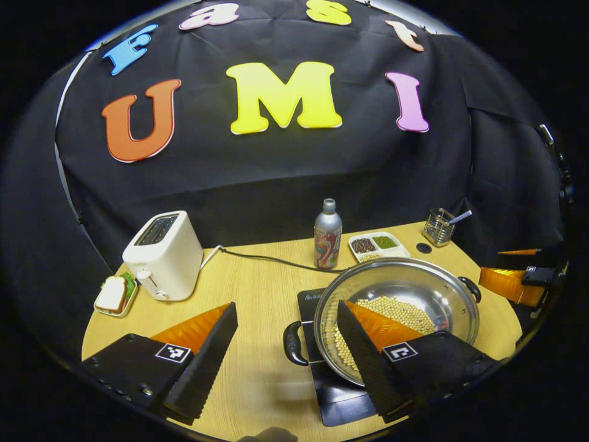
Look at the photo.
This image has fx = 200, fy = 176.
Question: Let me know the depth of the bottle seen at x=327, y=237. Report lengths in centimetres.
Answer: 41.4 centimetres.

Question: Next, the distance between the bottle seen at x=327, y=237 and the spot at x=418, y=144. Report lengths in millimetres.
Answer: I get 529 millimetres.

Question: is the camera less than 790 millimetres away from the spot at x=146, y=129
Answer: yes

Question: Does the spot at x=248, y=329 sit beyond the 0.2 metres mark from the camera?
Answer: yes

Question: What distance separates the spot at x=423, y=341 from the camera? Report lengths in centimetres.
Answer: Looks like 6.3 centimetres.

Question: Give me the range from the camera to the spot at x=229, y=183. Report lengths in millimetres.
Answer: About 532 millimetres from the camera.

